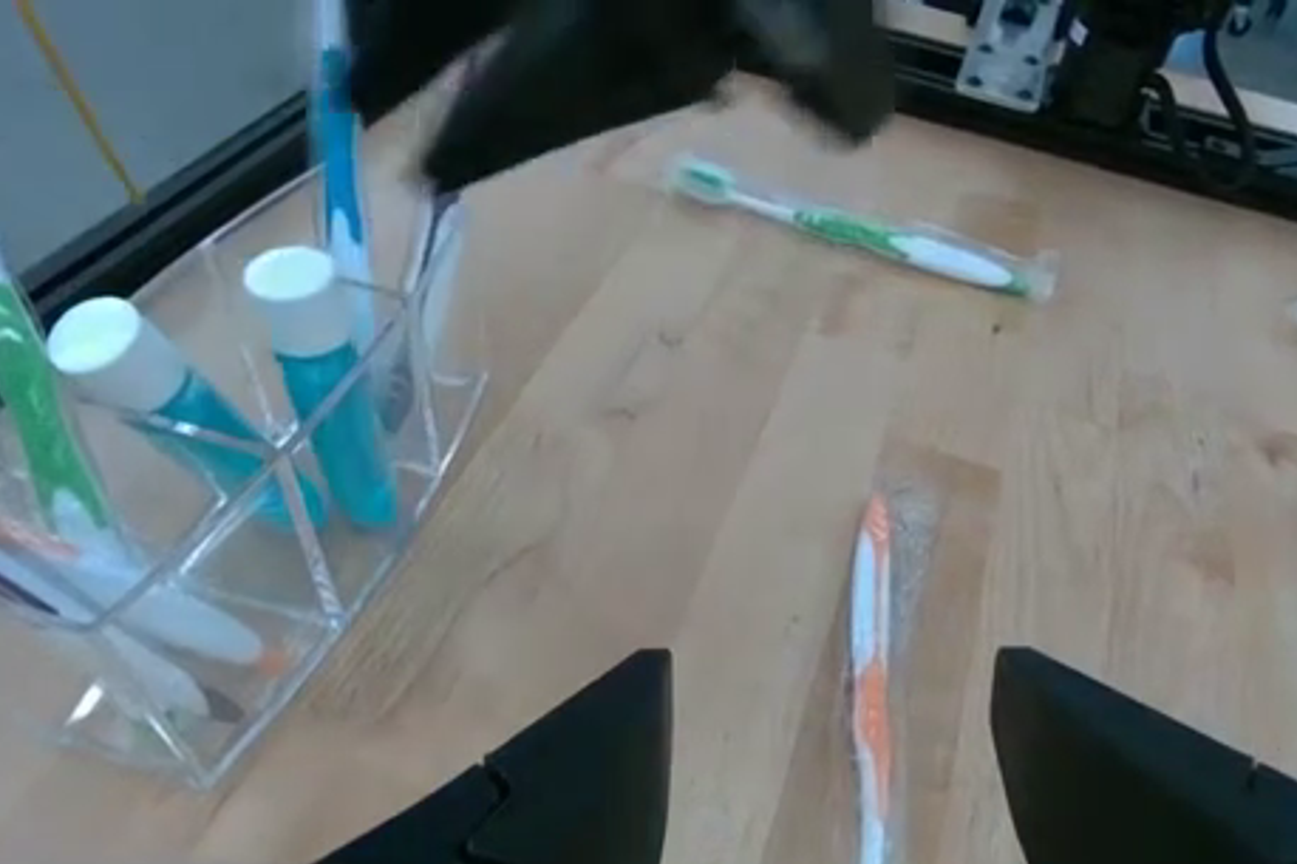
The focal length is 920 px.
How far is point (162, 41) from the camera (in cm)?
214.8
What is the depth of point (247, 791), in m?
0.245
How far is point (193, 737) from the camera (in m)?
0.252
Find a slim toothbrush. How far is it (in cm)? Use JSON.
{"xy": [700, 182], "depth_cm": 46.8}
